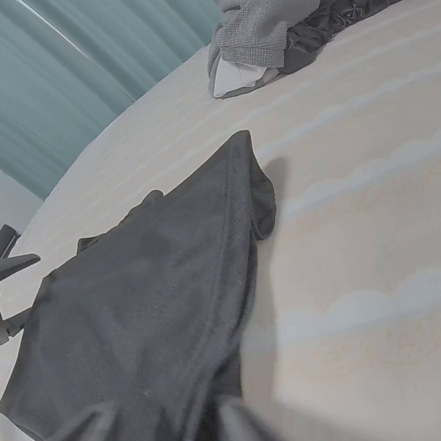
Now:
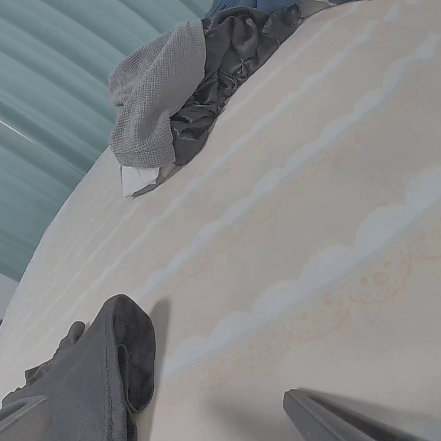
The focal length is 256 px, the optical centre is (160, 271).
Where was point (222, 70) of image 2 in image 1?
[335, 8]
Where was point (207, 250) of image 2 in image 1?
[332, 123]
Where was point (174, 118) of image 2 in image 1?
[290, 30]
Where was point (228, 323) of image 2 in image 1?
[366, 167]
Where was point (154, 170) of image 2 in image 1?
[260, 70]
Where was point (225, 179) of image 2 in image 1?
[344, 81]
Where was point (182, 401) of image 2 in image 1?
[318, 227]
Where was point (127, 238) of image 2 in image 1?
[218, 127]
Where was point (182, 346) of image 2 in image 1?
[312, 187]
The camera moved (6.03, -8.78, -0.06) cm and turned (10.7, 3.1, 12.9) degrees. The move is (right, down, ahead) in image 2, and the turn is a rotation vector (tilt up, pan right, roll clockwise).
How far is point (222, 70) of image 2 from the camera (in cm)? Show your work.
Match in image 1: (335, 8)
Lens distortion: too large to triangulate
Depth by eye ≈ 27.4 cm
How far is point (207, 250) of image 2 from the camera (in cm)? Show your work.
Match in image 1: (332, 123)
Lens distortion: too large to triangulate
Depth by eye ≈ 17.5 cm
